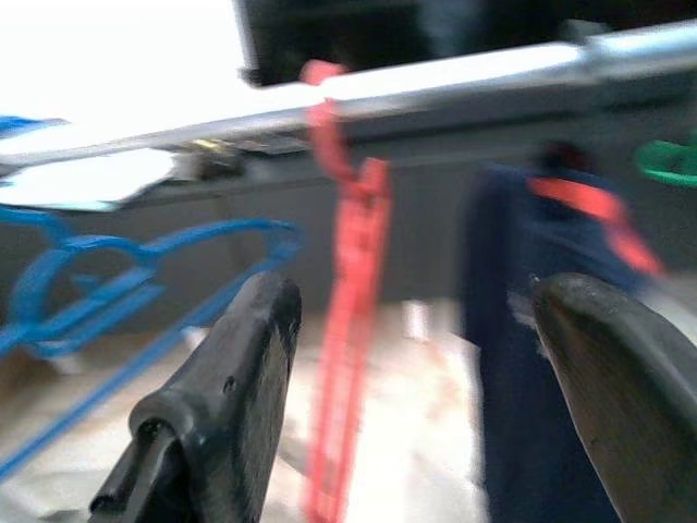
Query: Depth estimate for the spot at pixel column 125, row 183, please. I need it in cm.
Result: roughly 83.1 cm
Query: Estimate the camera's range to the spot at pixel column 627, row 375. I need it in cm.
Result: roughly 7.0 cm
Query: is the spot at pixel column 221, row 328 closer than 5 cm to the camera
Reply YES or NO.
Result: NO
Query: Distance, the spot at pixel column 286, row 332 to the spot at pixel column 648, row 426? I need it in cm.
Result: roughly 6.1 cm
